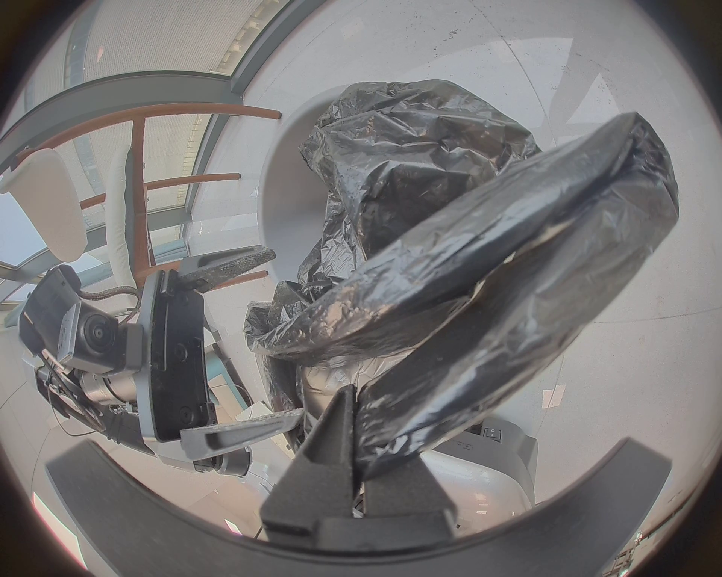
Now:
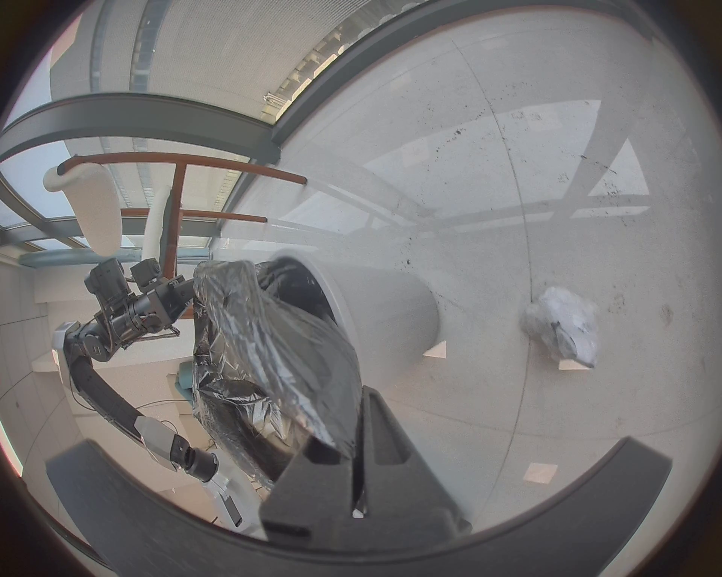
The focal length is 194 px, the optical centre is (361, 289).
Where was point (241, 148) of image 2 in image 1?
[200, 105]
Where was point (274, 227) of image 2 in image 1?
[251, 179]
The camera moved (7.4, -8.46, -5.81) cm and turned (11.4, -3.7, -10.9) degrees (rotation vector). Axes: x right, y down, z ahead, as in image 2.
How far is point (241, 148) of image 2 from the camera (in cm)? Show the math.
Match in image 1: (200, 105)
Lens distortion: too large to triangulate
Depth by eye ≈ 64.6 cm
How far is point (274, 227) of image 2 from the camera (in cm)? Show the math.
Match in image 1: (251, 179)
Lens distortion: too large to triangulate
Depth by eye ≈ 78.3 cm
